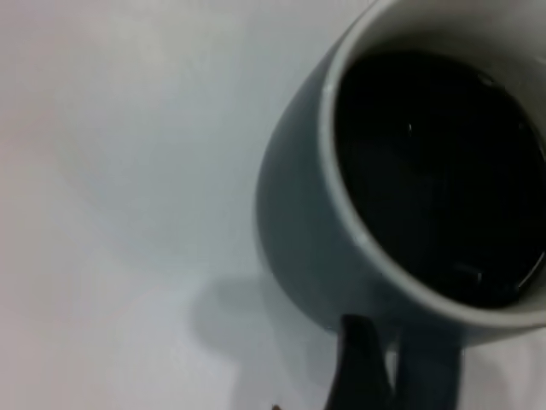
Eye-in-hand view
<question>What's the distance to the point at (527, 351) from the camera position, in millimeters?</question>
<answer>I'd say 211 millimeters.</answer>
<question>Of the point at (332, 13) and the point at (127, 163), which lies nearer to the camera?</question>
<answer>The point at (127, 163), by the look of it.</answer>
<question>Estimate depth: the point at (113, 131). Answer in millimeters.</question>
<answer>Somewhere near 220 millimeters.</answer>
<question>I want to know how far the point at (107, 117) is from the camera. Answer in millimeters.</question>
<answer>It's roughly 221 millimeters from the lens.</answer>
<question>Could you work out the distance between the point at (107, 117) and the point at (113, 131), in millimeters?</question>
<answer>Approximately 7 millimeters.</answer>
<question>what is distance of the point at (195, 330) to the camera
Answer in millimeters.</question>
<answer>The point at (195, 330) sits about 199 millimeters away.</answer>
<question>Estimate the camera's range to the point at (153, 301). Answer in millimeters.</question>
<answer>The camera is 200 millimeters from the point at (153, 301).</answer>
